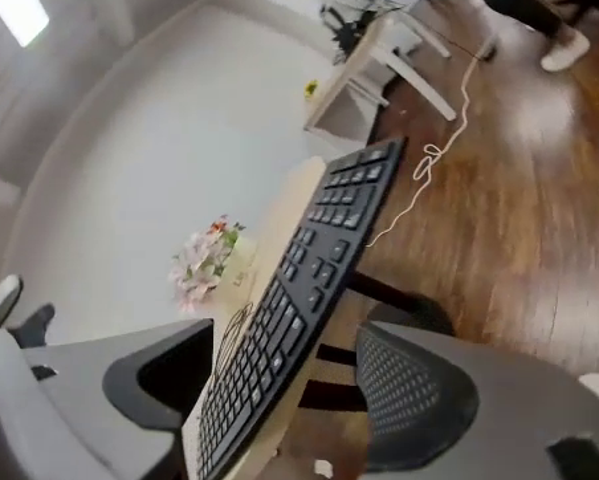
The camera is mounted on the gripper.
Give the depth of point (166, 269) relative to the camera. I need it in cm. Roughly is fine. Around 129cm
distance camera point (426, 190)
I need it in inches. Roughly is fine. Around 44in
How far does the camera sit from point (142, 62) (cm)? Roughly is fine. Around 112cm
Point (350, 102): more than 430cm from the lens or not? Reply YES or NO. NO
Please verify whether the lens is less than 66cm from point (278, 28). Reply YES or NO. NO
